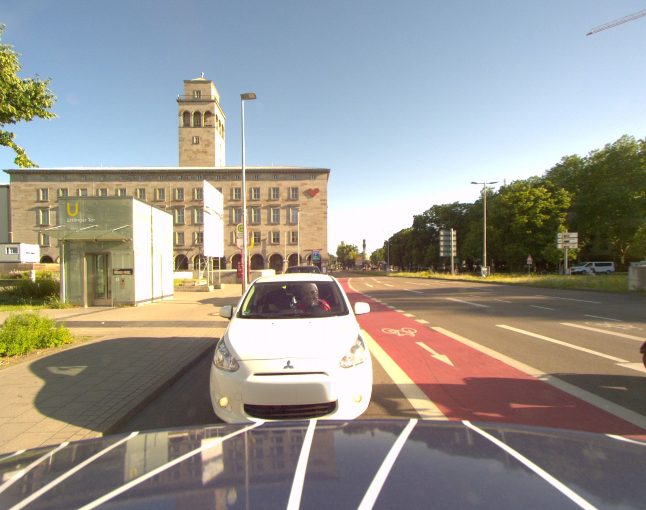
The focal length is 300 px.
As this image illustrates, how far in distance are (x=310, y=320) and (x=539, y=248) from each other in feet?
208

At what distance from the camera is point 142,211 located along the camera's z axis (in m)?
11.9

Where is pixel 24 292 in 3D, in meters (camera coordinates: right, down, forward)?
(-13.45, 1.66, 12.86)

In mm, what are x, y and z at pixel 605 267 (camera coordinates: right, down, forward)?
(41817, 1951, 45468)

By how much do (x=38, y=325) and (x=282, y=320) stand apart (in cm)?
537

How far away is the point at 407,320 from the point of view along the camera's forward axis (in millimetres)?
9023

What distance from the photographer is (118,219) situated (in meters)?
11.1

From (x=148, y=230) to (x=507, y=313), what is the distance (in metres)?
13.8

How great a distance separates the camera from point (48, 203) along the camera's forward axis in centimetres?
5399

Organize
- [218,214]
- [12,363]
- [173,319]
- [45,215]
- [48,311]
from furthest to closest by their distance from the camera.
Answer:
[45,215] > [218,214] > [48,311] > [173,319] > [12,363]

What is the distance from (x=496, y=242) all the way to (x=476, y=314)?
5138 centimetres

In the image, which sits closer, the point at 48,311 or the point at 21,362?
the point at 21,362

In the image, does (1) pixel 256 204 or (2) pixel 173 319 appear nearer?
(2) pixel 173 319

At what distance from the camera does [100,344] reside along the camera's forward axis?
20.3 feet

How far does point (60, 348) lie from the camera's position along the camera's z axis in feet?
18.0

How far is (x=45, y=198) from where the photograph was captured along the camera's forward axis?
56119mm

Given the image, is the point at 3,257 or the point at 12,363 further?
the point at 3,257

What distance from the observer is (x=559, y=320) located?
8.39 meters

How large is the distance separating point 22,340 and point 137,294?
21.7 feet

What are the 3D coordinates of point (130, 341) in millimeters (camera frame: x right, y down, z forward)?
(-4244, 1922, 6327)

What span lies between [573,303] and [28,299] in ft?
75.3

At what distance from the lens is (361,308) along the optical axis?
11.6m

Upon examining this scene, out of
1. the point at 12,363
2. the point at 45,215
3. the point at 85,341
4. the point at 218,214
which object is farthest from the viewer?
the point at 45,215
